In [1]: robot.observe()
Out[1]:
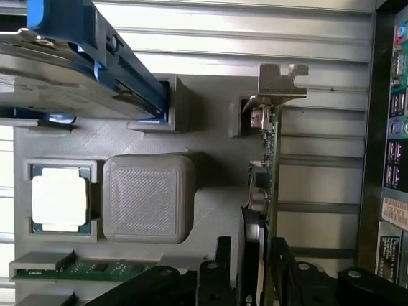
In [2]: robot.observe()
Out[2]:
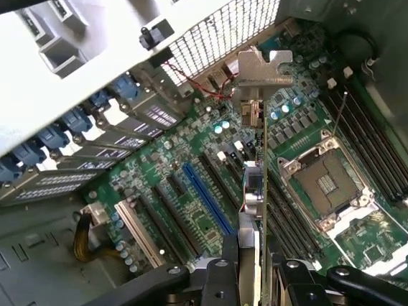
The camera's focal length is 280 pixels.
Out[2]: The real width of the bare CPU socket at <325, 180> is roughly 4.8 cm.
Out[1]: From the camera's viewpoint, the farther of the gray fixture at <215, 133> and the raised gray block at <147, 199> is the gray fixture.
